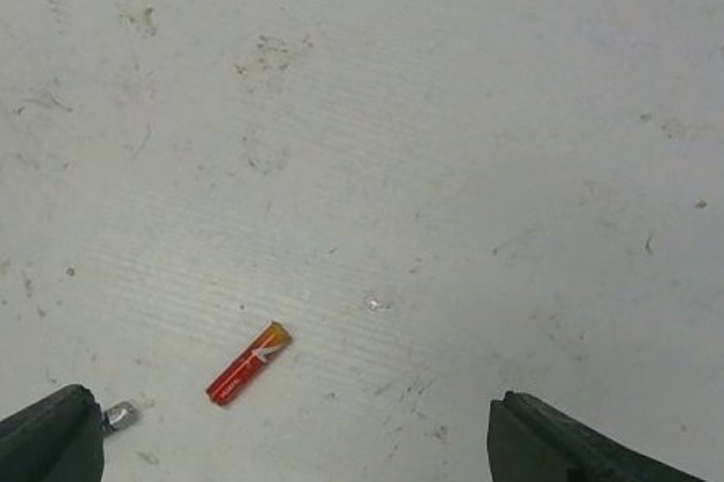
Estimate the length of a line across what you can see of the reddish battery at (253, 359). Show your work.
Physical size ≈ 4.3 cm
Edges: (213, 401), (284, 329)
Size in pixels = √((284 − 213)² + (401 − 329)²) = 101 px
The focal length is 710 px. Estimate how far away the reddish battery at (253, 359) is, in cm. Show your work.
Distance from the camera = focal length × physical size ÷ size in pixels = 710 × 4.3 ÷ 101 = 30.2 cm
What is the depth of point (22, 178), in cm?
33.4
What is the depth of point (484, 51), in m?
0.326
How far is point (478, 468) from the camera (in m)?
0.295
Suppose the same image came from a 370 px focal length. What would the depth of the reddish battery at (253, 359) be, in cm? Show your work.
Distance from the camera = focal length × physical size ÷ size in pixels = 370 × 4.3 ÷ 101 = 15.8 cm
